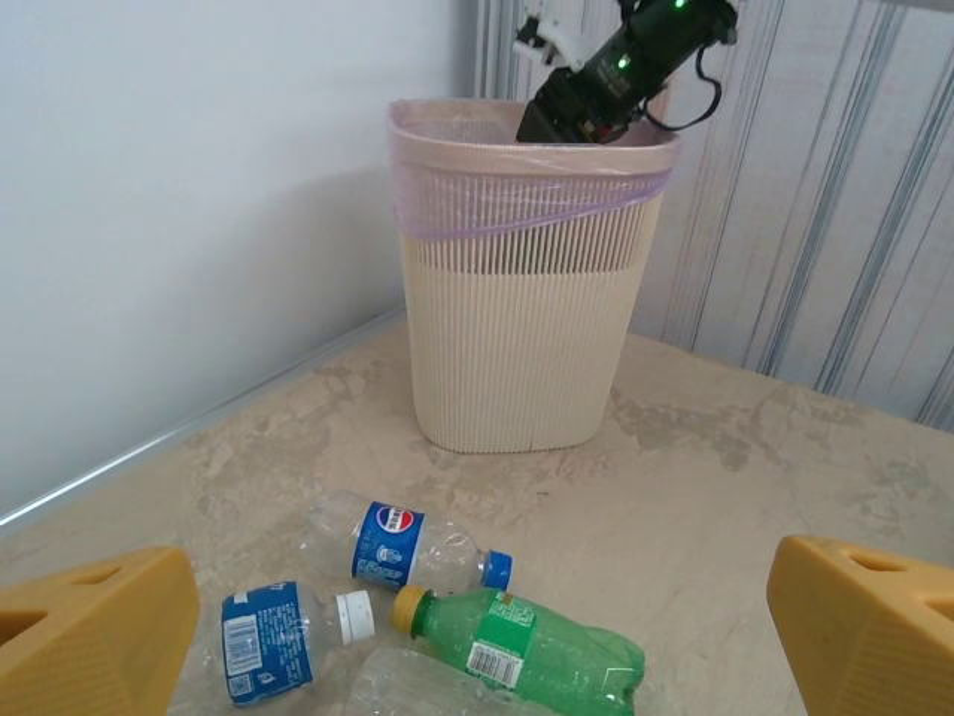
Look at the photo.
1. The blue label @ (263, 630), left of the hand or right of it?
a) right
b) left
b) left
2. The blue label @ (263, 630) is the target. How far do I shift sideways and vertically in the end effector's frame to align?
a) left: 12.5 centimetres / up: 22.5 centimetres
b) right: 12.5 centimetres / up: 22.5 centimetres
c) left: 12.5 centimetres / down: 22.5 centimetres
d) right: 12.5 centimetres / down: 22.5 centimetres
c) left: 12.5 centimetres / down: 22.5 centimetres
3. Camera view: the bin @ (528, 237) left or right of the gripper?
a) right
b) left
a) right
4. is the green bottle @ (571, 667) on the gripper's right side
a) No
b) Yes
b) Yes
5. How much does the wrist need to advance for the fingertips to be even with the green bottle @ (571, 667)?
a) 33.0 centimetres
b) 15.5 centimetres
b) 15.5 centimetres
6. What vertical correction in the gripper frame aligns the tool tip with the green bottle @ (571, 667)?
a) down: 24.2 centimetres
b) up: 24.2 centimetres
a) down: 24.2 centimetres
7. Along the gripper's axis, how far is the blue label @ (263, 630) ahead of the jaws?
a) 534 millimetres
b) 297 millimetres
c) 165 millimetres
c) 165 millimetres
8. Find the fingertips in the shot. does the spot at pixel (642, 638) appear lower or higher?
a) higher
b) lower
b) lower
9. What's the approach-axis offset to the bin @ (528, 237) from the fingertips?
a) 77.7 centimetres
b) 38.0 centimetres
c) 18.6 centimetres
b) 38.0 centimetres
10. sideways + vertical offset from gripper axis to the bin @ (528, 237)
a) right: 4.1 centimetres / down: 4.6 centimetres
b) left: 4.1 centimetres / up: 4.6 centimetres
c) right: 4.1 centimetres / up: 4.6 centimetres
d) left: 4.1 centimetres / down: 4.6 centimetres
a) right: 4.1 centimetres / down: 4.6 centimetres
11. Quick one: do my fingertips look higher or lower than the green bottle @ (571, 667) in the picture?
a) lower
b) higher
b) higher
